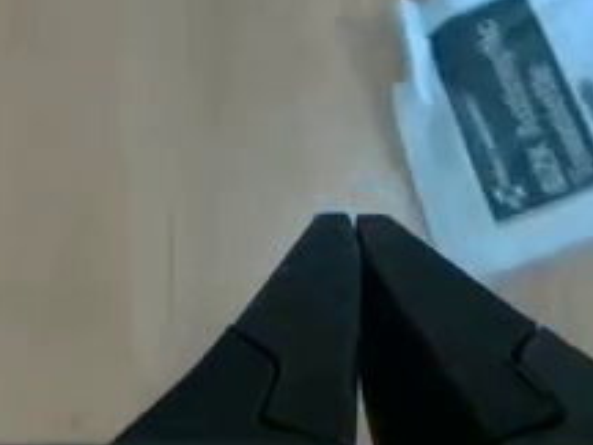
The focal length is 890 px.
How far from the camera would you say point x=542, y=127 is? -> roughly 15.0cm
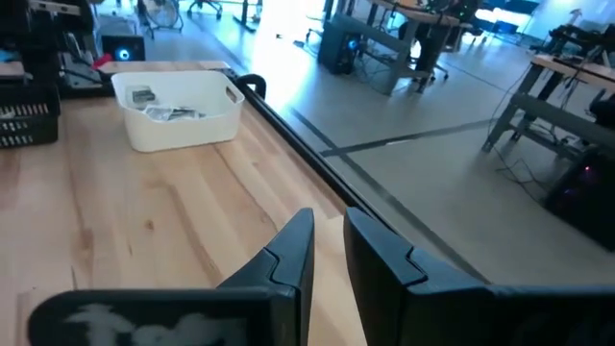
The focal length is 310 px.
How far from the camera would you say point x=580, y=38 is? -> roughly 232.7cm
